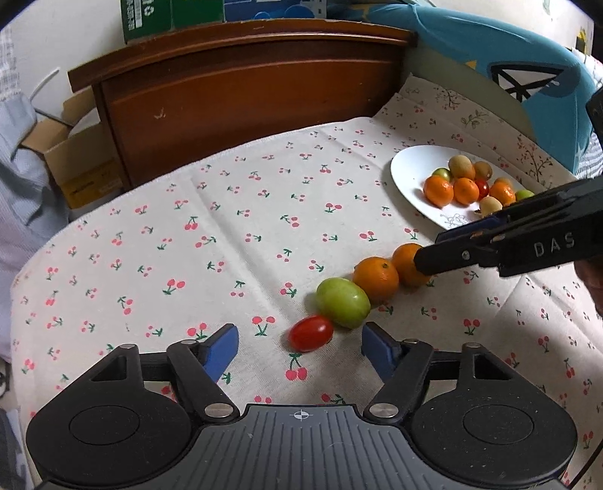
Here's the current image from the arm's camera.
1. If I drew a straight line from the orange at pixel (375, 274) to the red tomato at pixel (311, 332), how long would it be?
approx. 5.5 cm
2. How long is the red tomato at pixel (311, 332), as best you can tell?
approx. 2.7 cm
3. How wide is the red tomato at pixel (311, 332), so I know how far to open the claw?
approx. 1.9 cm
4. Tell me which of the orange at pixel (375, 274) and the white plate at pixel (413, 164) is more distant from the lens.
the white plate
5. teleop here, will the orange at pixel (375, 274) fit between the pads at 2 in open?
yes
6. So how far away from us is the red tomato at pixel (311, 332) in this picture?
approx. 15.6 cm
